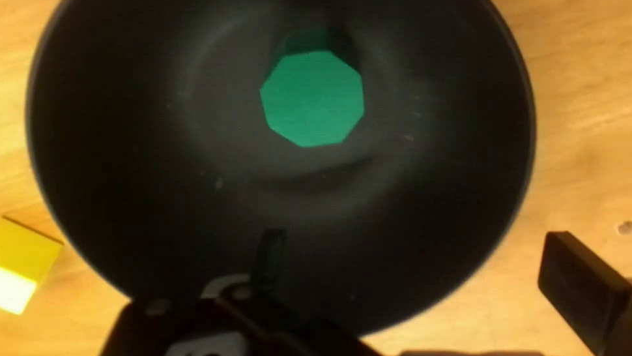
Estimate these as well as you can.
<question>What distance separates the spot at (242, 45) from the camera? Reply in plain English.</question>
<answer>That's 0.210 metres.</answer>
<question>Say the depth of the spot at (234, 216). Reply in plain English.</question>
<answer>About 0.245 metres.</answer>
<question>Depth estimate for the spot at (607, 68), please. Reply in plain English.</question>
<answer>Its depth is about 0.216 metres.</answer>
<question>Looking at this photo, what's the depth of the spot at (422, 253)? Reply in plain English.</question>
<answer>I'd estimate 0.209 metres.</answer>
